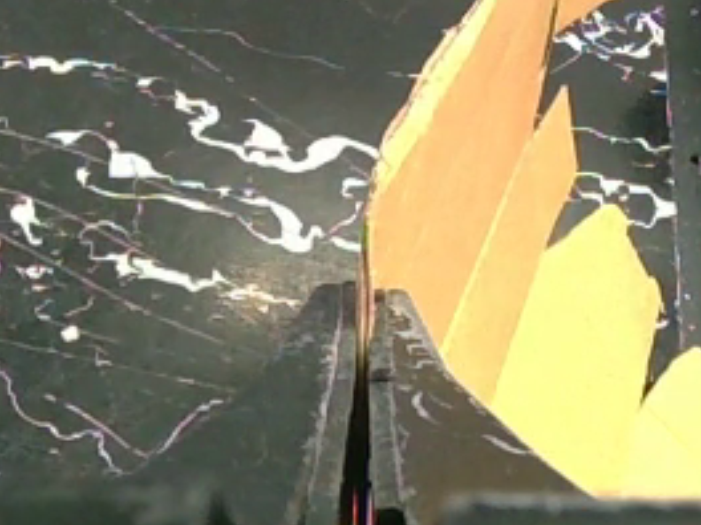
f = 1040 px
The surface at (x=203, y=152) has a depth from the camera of 45.4 cm.
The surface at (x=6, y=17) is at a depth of 46.4 cm.
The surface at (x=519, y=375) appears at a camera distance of 41.9 cm.
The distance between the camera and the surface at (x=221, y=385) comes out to 40.6 cm.
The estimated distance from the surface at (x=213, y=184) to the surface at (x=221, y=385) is 9.2 cm.
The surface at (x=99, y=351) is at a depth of 40.2 cm.
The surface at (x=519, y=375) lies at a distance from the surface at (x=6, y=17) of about 27.7 cm.
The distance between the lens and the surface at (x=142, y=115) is 45.6 cm.
